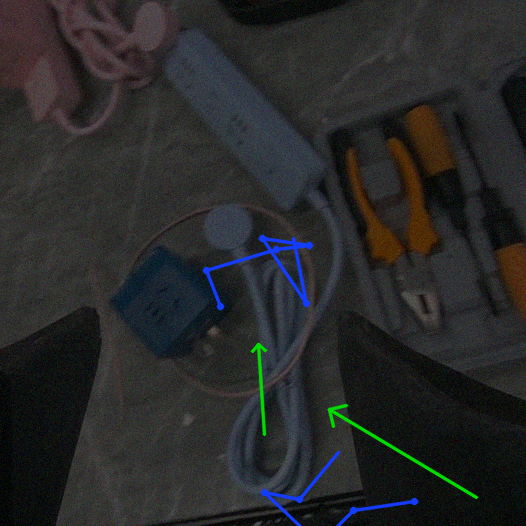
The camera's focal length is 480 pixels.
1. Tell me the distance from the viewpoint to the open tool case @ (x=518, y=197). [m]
0.323 m.
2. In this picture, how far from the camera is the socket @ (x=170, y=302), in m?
0.334 m.
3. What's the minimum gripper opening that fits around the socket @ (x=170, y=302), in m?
0.069 m.
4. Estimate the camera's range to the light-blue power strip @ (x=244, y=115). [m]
0.357 m.
